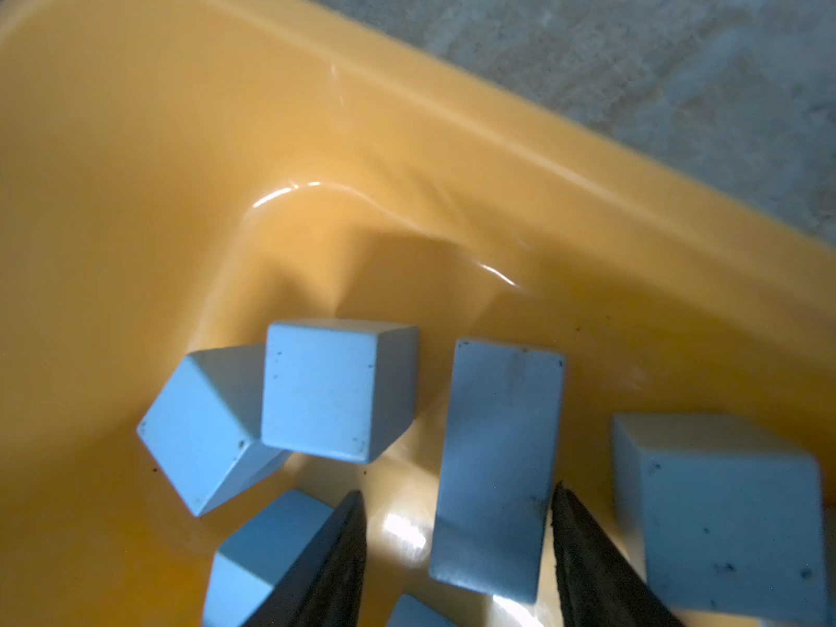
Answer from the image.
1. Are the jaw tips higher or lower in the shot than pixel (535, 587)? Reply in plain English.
The jaw tips are higher in the shot.
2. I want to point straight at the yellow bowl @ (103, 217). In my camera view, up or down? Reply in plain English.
Should be up.
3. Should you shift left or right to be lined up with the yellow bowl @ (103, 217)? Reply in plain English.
Left.
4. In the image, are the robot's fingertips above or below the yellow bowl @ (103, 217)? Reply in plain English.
In the image, the robot's fingertips are below the yellow bowl @ (103, 217).
